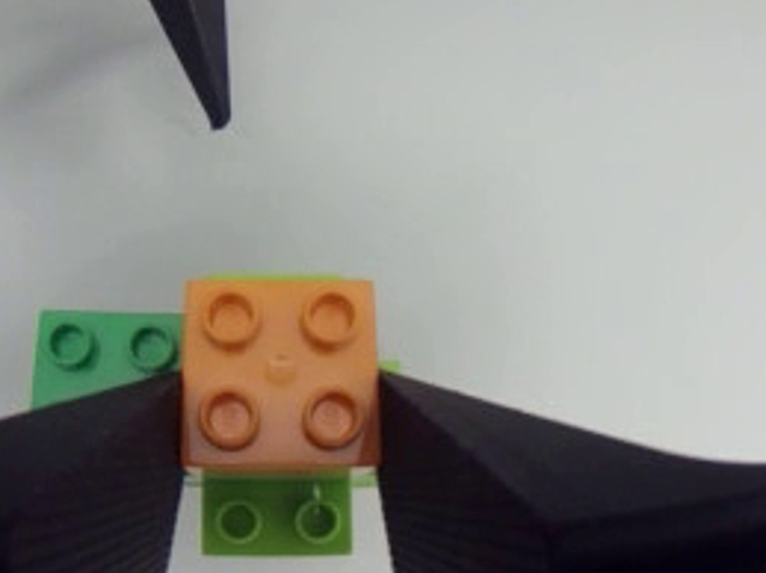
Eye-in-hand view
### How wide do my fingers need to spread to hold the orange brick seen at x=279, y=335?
3.2 centimeters

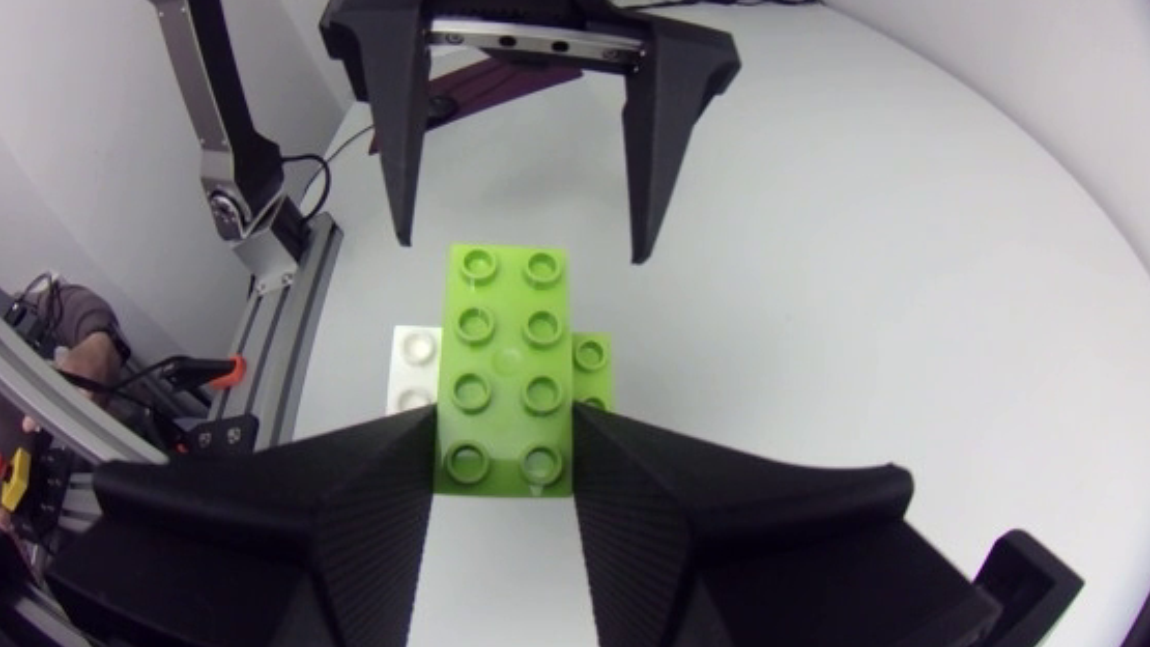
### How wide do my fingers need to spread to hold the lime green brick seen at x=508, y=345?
3.3 centimeters

